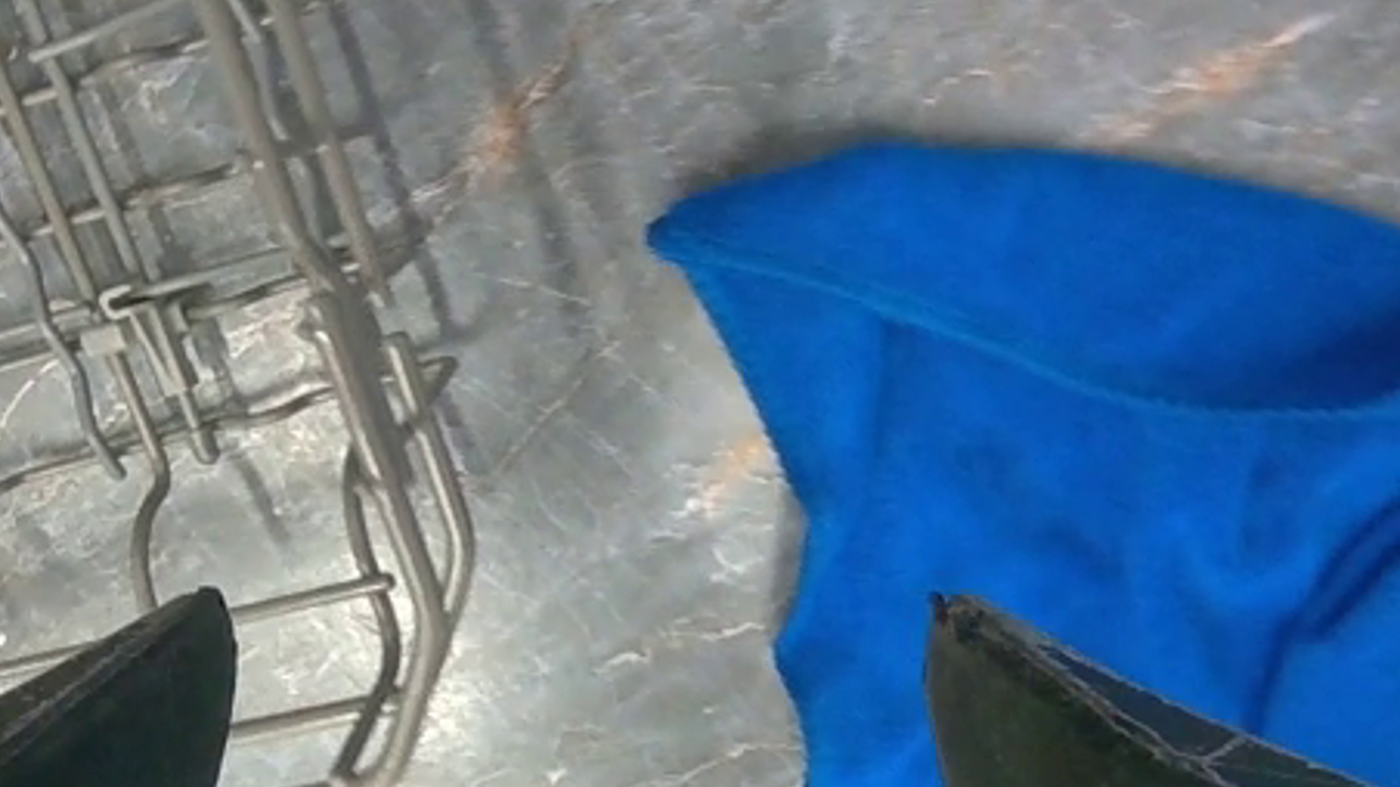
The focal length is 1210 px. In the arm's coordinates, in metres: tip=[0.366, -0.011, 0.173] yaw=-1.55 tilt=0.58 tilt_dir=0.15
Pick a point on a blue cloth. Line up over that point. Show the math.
Blue cloth: at (1231, 432)
Where the gripper would land: (631, 364)
Gap right in the picture ≈ 0.140 m
Gap up in the picture ≈ -0.009 m
Picture right, in the arm's axes = (cos(yaw), sin(yaw)) = (cos(-1.55), sin(-1.55)) = (0.021, -1.000)
Picture up, in the arm's axes = (-sin(yaw), cos(yaw)) = (1.000, 0.021)
Move = gap right × picture right + gap up × picture up = 0.140 × (0.021, -1.000) + (-0.009) × (1.000, 0.021) = (-0.006, -0.140) m
Goal = tip + move = (0.366, -0.011) + (-0.006, -0.140) = (0.360, -0.151) m
Distance to move = √((-0.006)² + (-0.140)²) = 0.140 m
Lined up already (within 0.02 m)? 0.140 ≥ 0.02, so no
